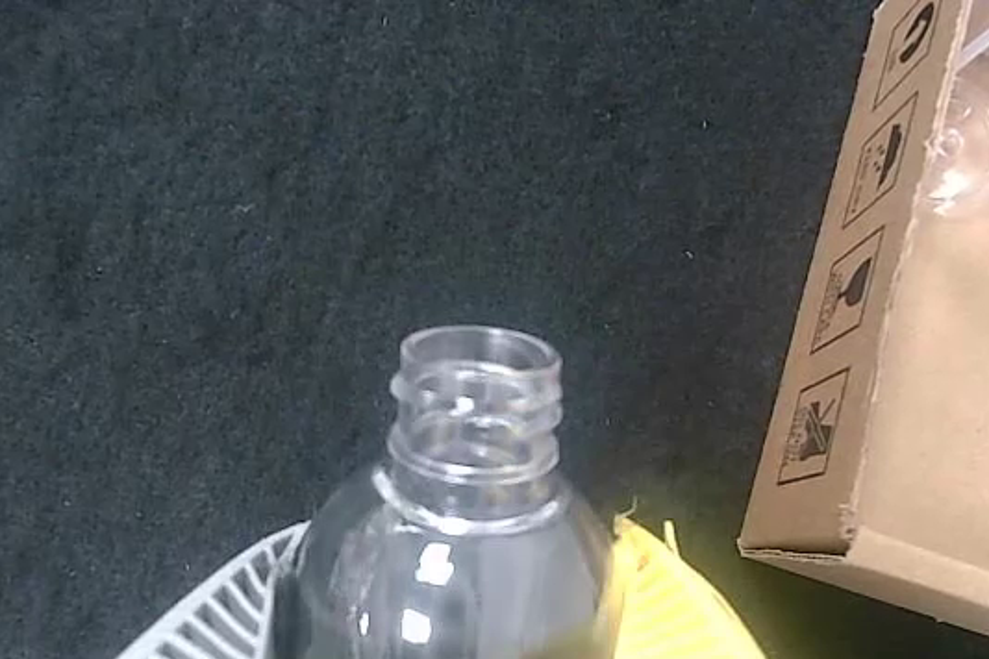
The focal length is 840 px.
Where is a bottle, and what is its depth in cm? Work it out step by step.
Pixel: (452, 569)
Edges: (299, 607), (615, 607)
Size in the image = 615 - 299 = 316 px
True size ≈ 4.1 cm
Distance from the camera = focal length × true size / size in the image = 840 × 4.1 / 316 = 10.9 cm
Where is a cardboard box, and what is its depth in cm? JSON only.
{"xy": [901, 491], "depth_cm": 20.0}
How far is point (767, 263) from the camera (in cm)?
20.5
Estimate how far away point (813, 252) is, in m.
0.205
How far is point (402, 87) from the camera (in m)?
0.208
